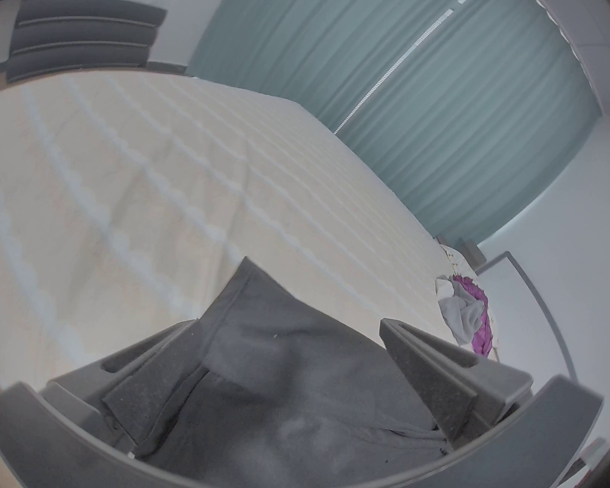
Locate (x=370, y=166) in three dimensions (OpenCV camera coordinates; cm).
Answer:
(53.8, -62.2, 147.7)

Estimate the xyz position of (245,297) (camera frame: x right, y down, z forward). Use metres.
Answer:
(-0.054, 0.049, 0.171)

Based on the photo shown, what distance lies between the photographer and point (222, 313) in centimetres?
14.8

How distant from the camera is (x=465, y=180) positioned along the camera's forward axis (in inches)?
50.92

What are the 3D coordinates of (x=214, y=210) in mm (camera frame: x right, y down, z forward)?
(-101, -37, 203)

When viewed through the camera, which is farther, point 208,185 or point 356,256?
point 356,256

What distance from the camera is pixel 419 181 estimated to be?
56.34 inches

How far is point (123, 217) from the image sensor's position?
0.412 feet

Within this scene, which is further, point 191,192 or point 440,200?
point 440,200

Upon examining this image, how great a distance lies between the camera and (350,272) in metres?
0.312

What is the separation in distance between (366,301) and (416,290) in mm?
260

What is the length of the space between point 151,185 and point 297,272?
0.630ft

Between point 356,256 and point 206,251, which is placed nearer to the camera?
point 206,251

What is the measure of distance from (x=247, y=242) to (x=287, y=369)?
0.438 feet

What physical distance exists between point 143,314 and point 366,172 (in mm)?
1120

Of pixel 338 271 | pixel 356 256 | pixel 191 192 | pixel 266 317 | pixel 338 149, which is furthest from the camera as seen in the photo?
pixel 338 149

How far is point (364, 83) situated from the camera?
113.2cm

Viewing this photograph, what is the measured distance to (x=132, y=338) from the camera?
0.096 metres

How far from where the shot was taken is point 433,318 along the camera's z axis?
0.450 m

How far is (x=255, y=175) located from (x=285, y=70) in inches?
61.02

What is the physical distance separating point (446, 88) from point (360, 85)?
0.652 metres

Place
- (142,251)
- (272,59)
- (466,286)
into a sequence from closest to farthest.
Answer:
(142,251), (466,286), (272,59)

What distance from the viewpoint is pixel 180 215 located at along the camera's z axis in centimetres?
17.1
